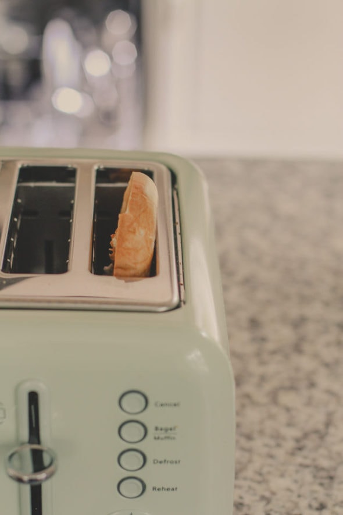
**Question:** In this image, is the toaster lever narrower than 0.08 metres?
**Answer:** yep

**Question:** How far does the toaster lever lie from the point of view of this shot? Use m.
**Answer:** about 0.637 metres

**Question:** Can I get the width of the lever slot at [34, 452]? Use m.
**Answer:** about 0.006 metres

